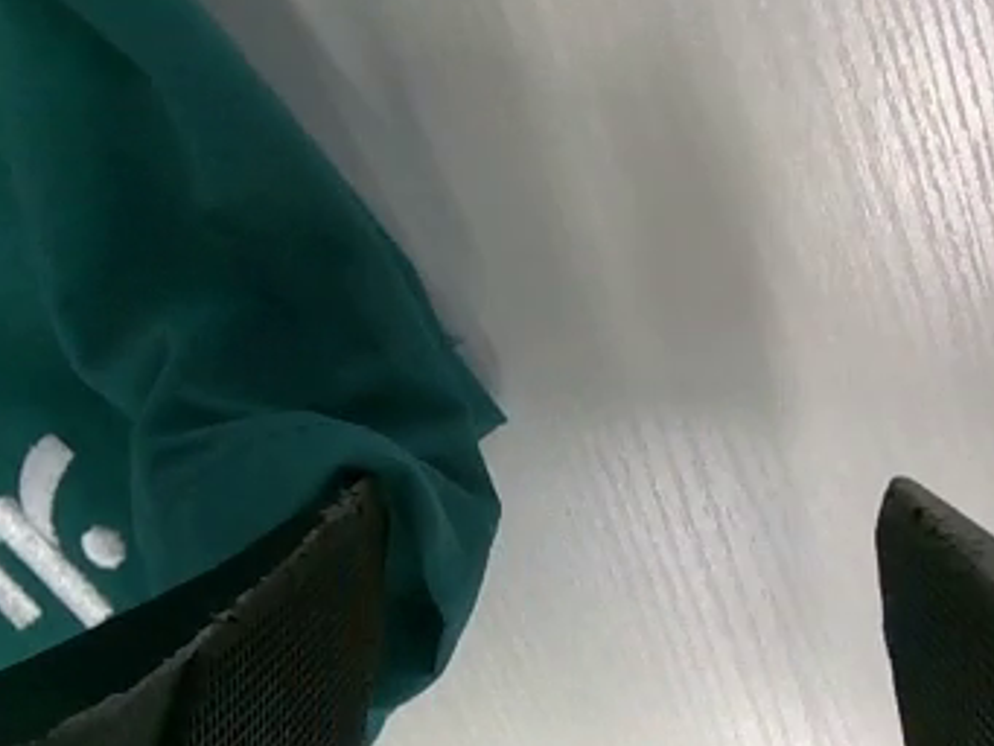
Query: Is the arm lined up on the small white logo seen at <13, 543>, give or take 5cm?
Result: no
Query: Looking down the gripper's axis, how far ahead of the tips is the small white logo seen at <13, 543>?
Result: roughly 2.7cm
